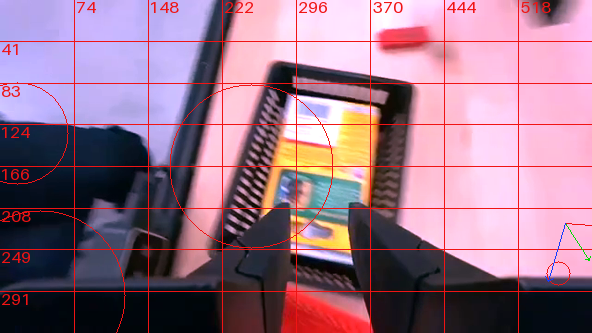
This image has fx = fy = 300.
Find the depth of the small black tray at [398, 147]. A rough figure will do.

about 215 mm

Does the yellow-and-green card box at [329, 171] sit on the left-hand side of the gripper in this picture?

no

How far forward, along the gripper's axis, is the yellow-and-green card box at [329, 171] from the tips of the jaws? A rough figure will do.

about 108 mm

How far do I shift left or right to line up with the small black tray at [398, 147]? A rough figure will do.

right by 63 mm

